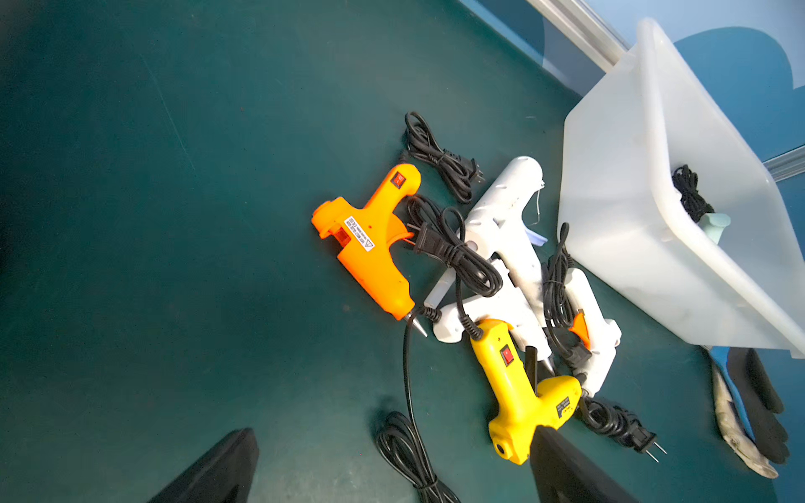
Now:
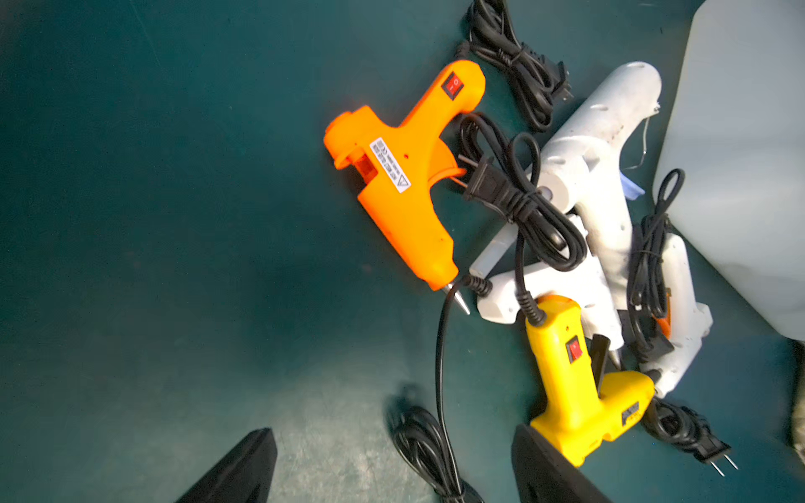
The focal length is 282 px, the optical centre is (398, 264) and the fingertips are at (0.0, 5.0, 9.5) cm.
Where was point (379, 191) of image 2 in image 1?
[352, 252]
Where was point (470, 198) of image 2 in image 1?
[418, 252]
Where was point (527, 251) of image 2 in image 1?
[463, 287]
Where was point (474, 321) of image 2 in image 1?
[433, 344]
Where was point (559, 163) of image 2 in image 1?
[477, 224]
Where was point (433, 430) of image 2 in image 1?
[407, 428]
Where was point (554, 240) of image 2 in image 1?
[479, 276]
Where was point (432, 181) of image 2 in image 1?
[390, 242]
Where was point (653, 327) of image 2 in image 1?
[578, 341]
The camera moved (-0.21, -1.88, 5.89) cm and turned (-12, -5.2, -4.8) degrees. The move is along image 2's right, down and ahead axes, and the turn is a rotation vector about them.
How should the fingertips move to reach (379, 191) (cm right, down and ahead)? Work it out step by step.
Same point in image 1: (352, 252)
Lens distortion: small
With the camera's turn undone = (352, 252) rotated by (12, 5.2, 4.8) degrees = (381, 189)
Disparity in x = 381 - 379 = 2 px, too small to triangulate
Depth by eye ≈ 14.0 cm
Right of the camera ≈ -1.0 cm
Down from the camera ≈ -3.4 cm
Offset = (right, down, depth) - fingertips = (-1.0, -3.4, 14.0) - (0.0, 5.0, 9.5) = (-1.0, -8.4, 4.5) cm
Between the fingers? no
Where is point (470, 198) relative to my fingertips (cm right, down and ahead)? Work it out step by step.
Same point in image 1: (418, 252)
Lens distortion: small
With the camera's turn undone = (418, 252) rotated by (12, 5.2, 4.8) degrees = (449, 194)
Disparity in x = 449 - 470 = -21 px
Pixels from centre = 449 - 398 = 51 px
Depth = (focal length · move right - pixels from centre · move ahead) / disparity = (282 · (-0.21) - 51 · 5.89) / (-21) = (-59.22 - 300.39) / (-21) = -359.61 / (-21) = 17.1 cm
Right of the camera ≈ 4.4 cm
Down from the camera ≈ -3.8 cm
Offset = (right, down, depth) - fingertips = (4.4, -3.8, 17.1) - (0.0, 5.0, 9.5) = (4.4, -8.8, 7.6) cm
Between the fingers? no
